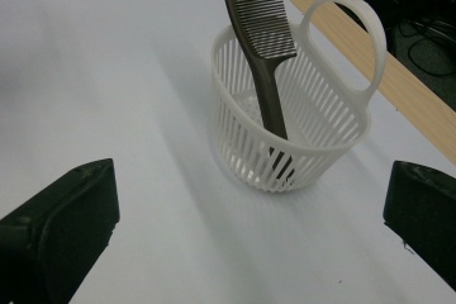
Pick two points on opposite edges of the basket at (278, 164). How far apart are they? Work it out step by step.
Actual size ≈ 13.9 cm
Edge pixels: (297, 25), (304, 185)
Size in the image = √((304 - 297)² + (185 - 25)²) = 160 px
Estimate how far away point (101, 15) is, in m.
0.372
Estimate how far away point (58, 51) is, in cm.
33.2
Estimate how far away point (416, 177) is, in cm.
7.8
